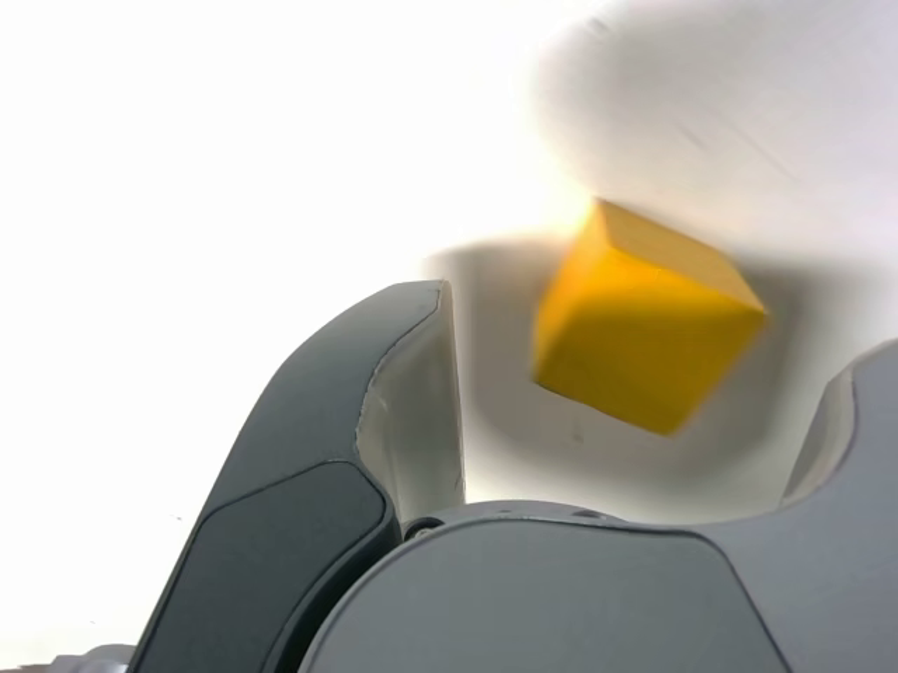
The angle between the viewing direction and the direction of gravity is 31 deg.
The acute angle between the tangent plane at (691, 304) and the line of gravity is 88 deg.
